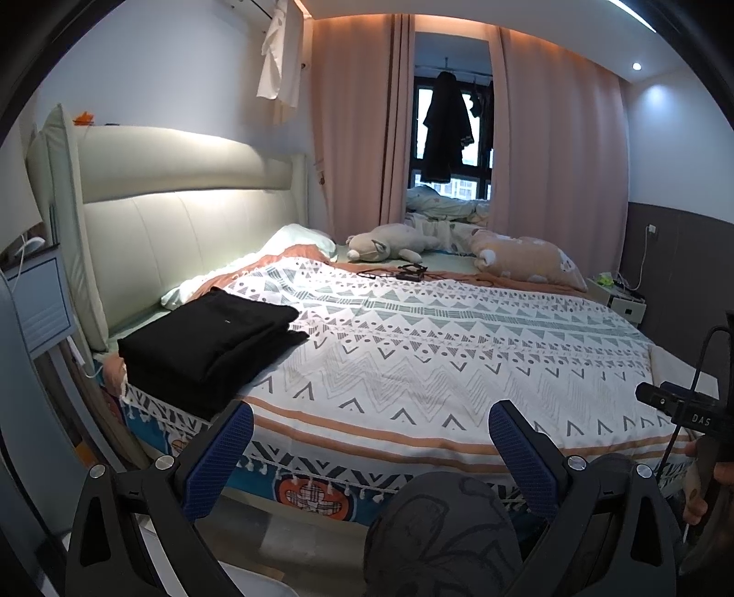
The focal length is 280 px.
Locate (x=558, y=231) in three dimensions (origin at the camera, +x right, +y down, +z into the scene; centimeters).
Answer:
(141.0, -64.5, 165.9)

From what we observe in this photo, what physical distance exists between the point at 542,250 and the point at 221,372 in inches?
61.25

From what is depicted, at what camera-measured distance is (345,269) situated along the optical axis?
1315 mm

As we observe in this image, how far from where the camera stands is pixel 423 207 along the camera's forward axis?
200.1cm

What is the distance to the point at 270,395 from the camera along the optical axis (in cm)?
44.3

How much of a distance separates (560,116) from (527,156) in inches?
20.68

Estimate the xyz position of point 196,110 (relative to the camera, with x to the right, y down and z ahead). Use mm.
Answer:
(-783, -956, 843)

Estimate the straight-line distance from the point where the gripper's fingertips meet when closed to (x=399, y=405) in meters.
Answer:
0.35

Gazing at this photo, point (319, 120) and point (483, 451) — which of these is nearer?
point (483, 451)

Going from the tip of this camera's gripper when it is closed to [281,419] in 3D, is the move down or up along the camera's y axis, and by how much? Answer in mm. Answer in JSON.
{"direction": "down", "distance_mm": 118}

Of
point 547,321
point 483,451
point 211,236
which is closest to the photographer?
point 483,451

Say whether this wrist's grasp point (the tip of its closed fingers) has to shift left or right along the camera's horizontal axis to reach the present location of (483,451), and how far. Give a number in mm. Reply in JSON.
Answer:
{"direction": "right", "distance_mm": 171}

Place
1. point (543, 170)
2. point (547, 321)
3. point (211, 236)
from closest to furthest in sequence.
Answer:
1. point (547, 321)
2. point (211, 236)
3. point (543, 170)

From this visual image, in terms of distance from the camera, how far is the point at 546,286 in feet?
3.98

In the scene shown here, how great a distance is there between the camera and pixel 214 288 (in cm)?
66.8

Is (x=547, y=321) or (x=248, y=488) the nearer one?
(x=248, y=488)

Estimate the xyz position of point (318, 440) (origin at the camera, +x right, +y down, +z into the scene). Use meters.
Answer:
(-0.070, 0.172, 0.372)

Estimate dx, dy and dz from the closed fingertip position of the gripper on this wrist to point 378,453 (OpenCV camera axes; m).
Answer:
(0.016, 0.152, 0.233)

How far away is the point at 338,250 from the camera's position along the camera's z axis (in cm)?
172.5

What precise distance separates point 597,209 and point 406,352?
210.8cm

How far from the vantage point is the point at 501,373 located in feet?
1.81

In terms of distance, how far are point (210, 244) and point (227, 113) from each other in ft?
2.62

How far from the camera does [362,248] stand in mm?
1464

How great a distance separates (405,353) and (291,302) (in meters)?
0.47

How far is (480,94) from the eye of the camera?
5.877ft

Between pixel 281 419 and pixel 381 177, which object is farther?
pixel 381 177

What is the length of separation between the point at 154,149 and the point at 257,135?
937 millimetres
